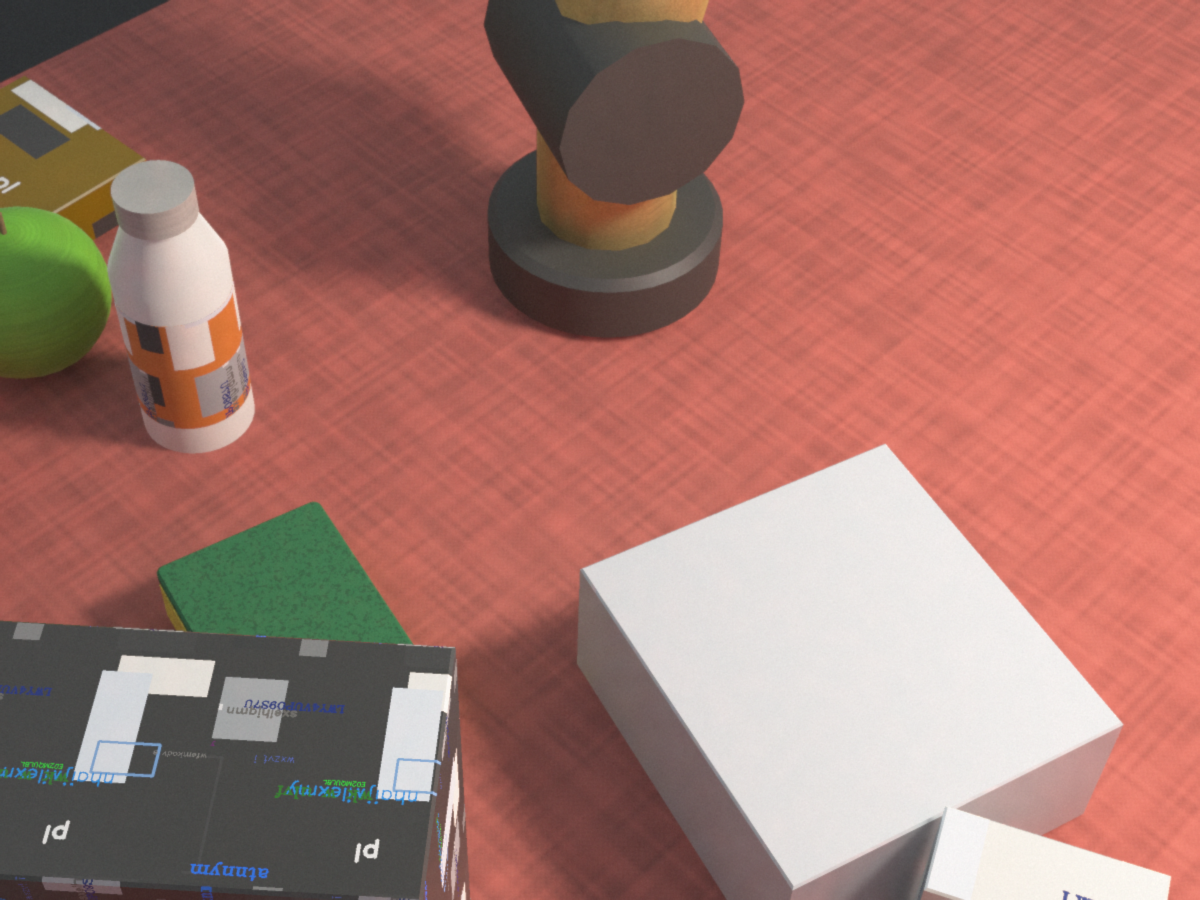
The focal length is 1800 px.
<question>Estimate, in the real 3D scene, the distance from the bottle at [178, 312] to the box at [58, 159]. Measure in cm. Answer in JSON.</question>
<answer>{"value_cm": 18.0}</answer>
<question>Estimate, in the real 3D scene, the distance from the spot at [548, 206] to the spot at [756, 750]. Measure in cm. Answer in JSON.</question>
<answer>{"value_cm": 28.7}</answer>
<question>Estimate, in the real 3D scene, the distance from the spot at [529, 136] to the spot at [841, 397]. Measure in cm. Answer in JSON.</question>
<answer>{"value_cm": 21.9}</answer>
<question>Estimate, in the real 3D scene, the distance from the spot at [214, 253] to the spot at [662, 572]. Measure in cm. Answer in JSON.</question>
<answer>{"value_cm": 21.1}</answer>
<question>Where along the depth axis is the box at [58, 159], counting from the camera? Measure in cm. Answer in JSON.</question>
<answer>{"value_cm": 81.5}</answer>
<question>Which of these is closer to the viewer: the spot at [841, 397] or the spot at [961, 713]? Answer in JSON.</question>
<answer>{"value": "spot at [961, 713]"}</answer>
